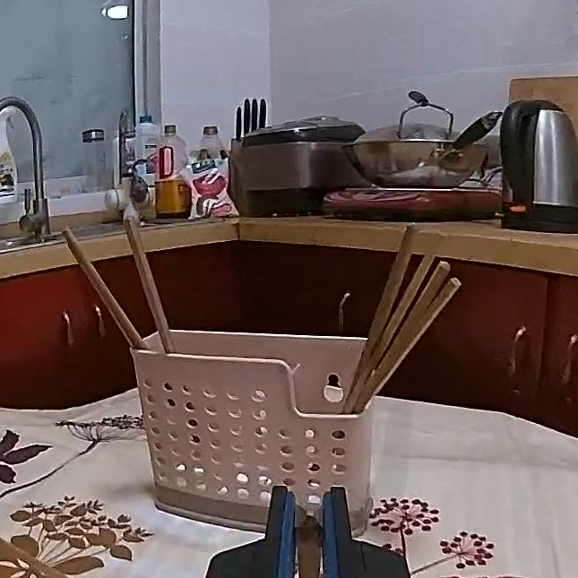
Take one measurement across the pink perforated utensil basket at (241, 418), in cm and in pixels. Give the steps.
Actual size ≈ 15.8 cm
Opposite edges: (248, 528), (254, 334)
Size in pixels = √((254 − 248)² + (528 − 334)²) = 194 px
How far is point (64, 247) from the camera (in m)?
0.925
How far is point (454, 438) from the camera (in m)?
0.604
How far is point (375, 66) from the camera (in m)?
1.466
